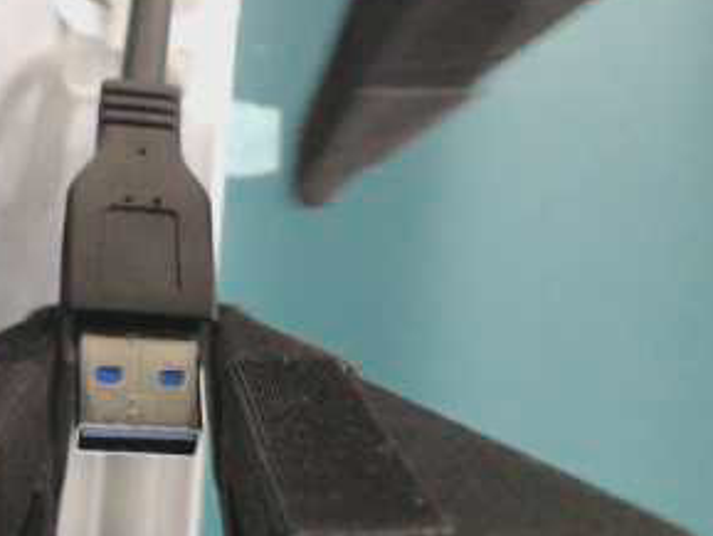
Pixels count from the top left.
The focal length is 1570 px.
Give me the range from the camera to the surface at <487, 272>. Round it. 26 centimetres.
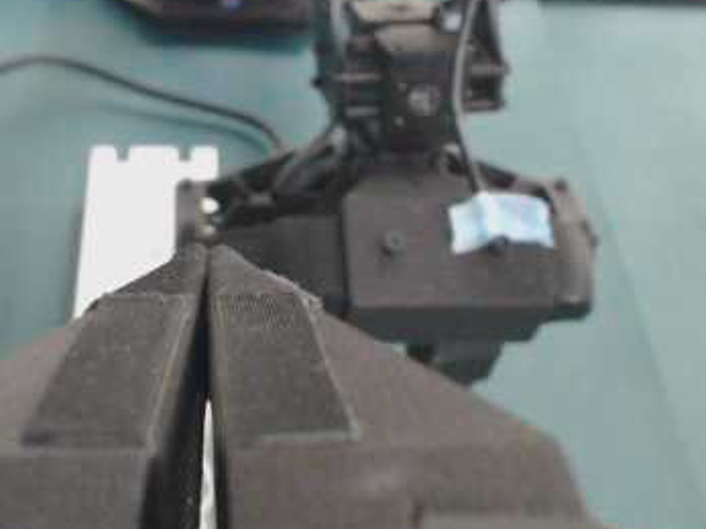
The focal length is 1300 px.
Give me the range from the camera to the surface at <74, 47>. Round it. 71 centimetres.
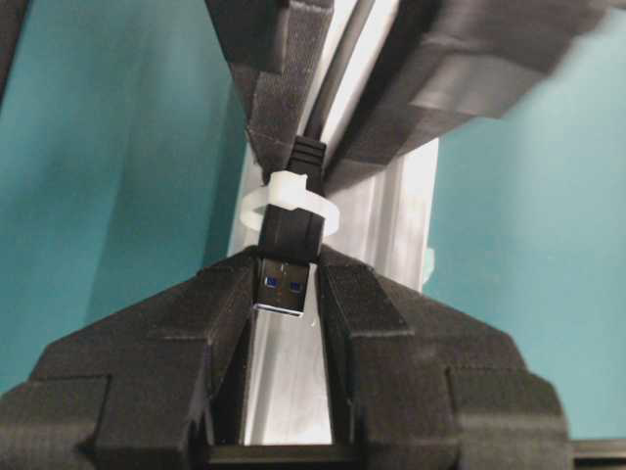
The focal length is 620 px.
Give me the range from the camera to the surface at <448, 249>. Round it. 22 centimetres.
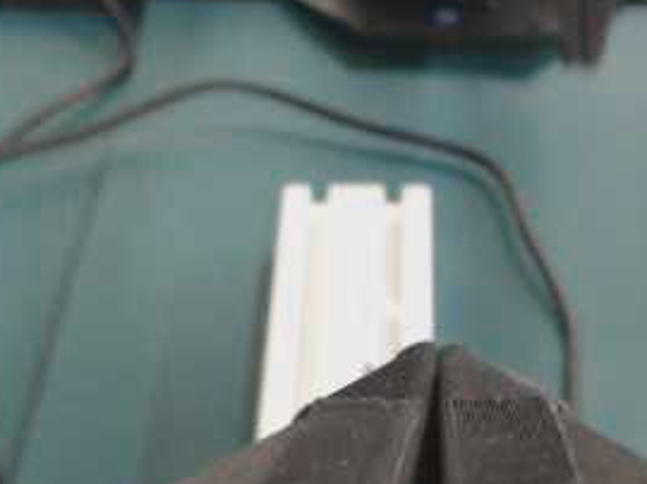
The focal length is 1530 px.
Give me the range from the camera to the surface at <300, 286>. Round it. 59 centimetres.
